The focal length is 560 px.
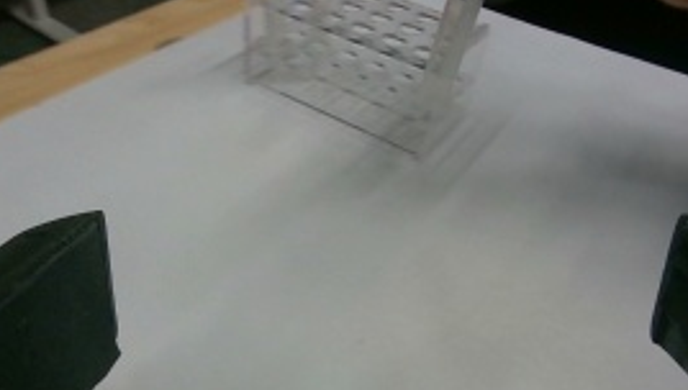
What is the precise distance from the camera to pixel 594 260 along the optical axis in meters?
0.330

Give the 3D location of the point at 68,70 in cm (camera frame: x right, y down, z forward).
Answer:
(-23.0, -10.4, 46.1)

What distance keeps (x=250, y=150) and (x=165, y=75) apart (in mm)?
114

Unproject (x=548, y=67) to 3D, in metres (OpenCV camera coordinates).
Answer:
(0.183, -0.114, 0.507)

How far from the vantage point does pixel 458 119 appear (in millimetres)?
429

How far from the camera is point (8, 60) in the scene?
5.095 feet

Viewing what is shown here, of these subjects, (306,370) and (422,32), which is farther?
(422,32)

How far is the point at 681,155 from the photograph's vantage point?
423 mm

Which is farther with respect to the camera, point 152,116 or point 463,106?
point 463,106

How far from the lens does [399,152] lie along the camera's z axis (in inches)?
15.35

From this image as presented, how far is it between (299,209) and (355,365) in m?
0.110

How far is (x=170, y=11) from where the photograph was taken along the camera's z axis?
1.844ft

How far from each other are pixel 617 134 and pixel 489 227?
16.6cm

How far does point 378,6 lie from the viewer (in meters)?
0.402

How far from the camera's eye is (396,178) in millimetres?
369

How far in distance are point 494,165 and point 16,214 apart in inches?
11.87

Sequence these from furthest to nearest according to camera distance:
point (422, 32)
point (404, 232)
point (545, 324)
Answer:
1. point (422, 32)
2. point (404, 232)
3. point (545, 324)
